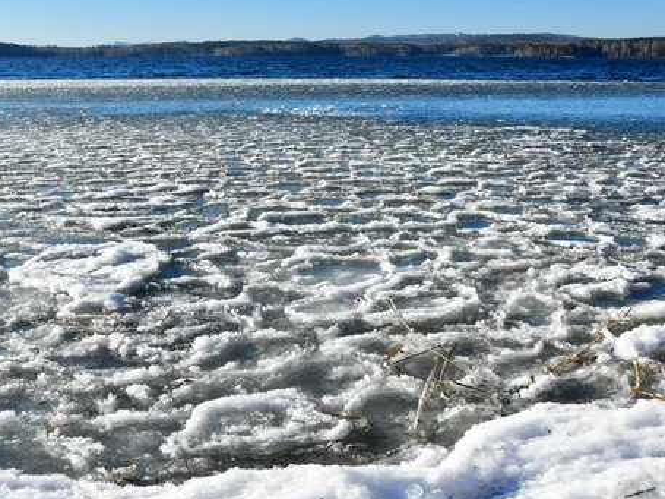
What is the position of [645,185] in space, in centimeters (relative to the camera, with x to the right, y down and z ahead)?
(335, -69, 735)

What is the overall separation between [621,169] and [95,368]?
734 centimetres

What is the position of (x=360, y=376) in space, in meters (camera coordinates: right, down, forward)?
(0.12, 0.55, 2.92)

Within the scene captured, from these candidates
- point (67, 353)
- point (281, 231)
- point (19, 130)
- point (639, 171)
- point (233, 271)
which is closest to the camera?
point (67, 353)

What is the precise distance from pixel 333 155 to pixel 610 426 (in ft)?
24.2

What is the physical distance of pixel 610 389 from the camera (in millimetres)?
2791

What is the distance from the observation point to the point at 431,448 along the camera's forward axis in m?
2.33

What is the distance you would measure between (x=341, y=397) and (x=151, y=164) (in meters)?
6.54

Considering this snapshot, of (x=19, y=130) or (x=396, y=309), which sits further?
(x=19, y=130)

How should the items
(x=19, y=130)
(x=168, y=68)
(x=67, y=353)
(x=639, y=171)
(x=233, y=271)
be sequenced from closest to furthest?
(x=67, y=353) → (x=233, y=271) → (x=639, y=171) → (x=19, y=130) → (x=168, y=68)

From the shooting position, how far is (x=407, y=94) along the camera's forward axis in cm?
2356

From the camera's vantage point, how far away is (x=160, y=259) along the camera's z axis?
446 centimetres

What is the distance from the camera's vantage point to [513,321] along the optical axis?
3485mm

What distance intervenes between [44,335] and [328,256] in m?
1.94

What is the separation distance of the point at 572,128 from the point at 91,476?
41.5 feet

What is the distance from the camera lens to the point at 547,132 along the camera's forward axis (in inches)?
491

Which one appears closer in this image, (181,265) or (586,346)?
(586,346)

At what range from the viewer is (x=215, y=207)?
6.16 m

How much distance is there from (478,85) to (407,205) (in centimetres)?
2462

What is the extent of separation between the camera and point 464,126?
13398mm

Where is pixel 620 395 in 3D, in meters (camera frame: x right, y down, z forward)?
(1.14, 0.58, 2.74)

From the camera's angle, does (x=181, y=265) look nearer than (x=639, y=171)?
Yes

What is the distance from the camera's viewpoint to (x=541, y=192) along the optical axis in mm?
6925
